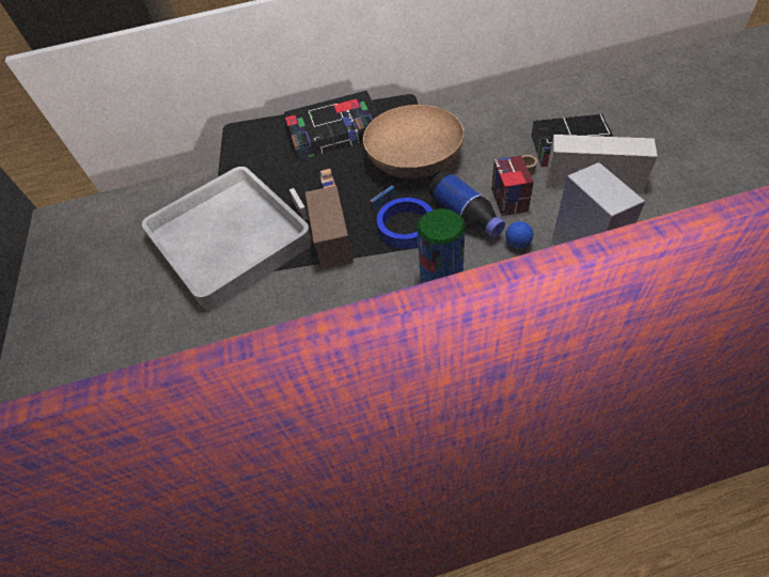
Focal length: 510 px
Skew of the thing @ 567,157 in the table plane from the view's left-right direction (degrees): 11 degrees
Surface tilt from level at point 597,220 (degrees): 90 degrees
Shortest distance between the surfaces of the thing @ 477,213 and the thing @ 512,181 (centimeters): 2 cm
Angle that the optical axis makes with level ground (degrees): 53 degrees
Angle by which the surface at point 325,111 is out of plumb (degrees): 90 degrees
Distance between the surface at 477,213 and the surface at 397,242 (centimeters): 13 cm
